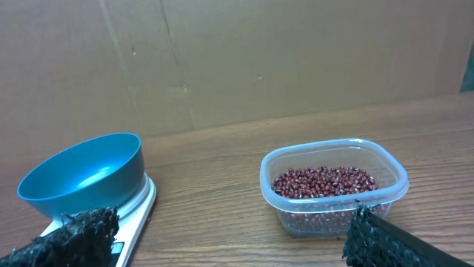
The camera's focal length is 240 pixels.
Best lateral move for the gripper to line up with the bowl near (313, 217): right.
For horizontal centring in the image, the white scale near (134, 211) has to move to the right.
